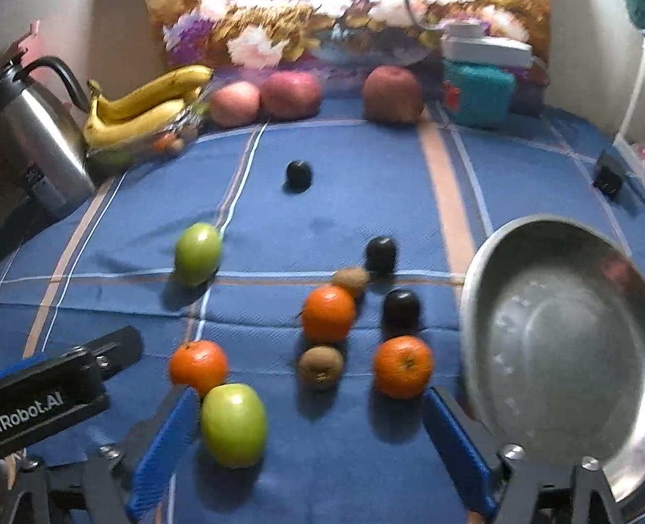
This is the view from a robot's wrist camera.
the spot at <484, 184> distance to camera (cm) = 26.4
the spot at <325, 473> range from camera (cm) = 14.0
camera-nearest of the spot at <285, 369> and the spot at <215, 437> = spot at <215, 437>
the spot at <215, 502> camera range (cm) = 13.1
